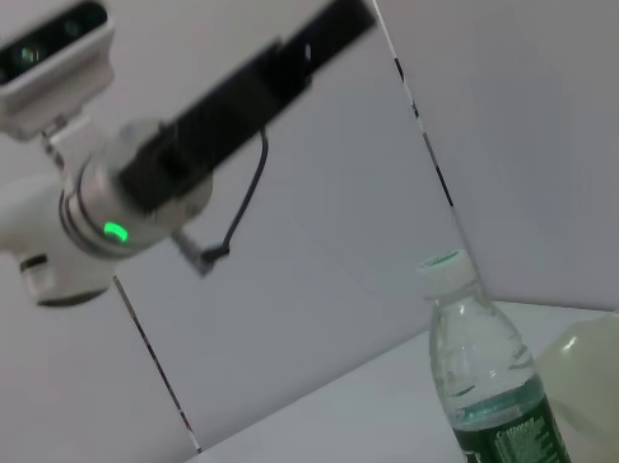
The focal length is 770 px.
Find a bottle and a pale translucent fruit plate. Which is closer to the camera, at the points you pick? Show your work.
Bottle: pixel (483, 368), depth ≈ 43.2 cm
Pale translucent fruit plate: pixel (599, 369), depth ≈ 59.1 cm
Depths: 43.2 < 59.1
Closer to the camera: bottle
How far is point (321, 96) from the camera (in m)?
0.891
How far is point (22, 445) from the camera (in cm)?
80.5
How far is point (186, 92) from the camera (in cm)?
83.4
